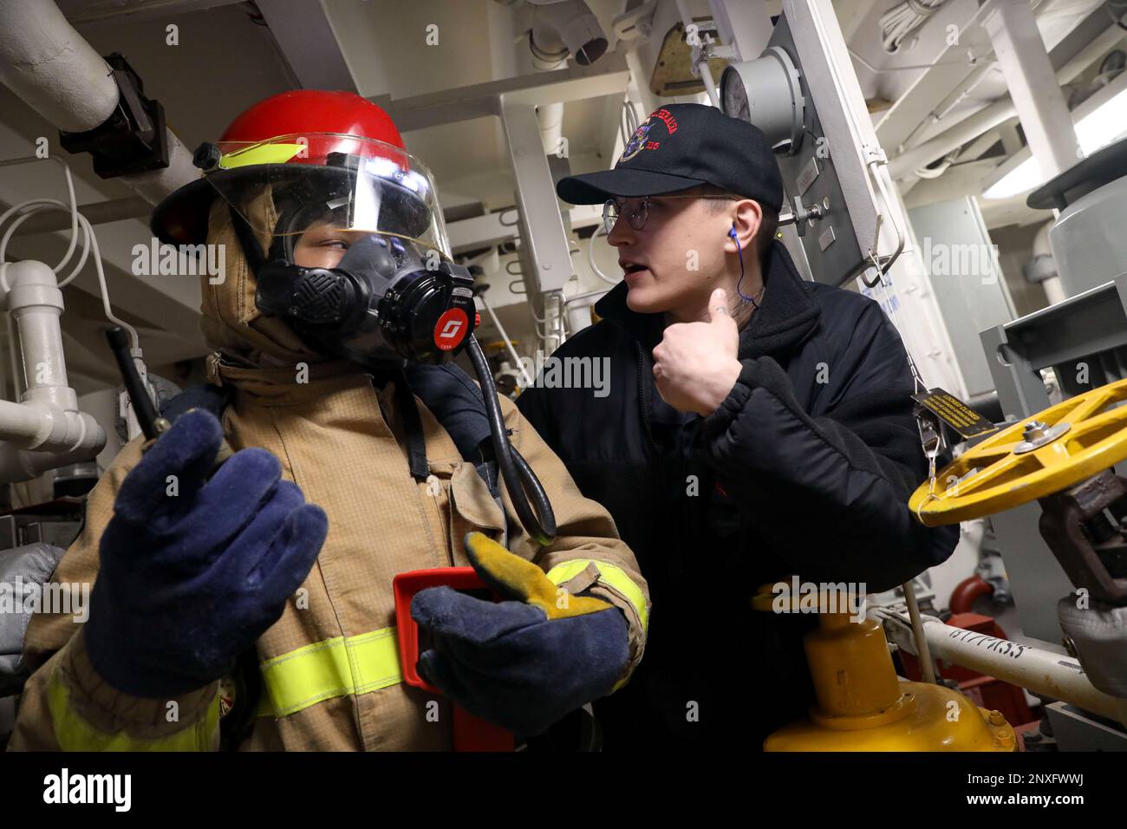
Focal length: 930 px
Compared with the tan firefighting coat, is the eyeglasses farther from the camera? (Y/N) Y.
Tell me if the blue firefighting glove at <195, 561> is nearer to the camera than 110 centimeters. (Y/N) Y.
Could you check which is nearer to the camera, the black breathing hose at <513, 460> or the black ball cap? black breathing hose
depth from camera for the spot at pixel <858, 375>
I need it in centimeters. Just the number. 103
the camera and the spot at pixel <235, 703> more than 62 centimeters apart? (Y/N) Y.
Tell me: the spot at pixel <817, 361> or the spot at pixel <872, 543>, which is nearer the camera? spot at pixel <872, 543>
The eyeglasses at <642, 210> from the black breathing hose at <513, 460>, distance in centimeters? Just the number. 42
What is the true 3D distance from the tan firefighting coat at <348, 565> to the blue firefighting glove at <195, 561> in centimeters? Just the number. 21
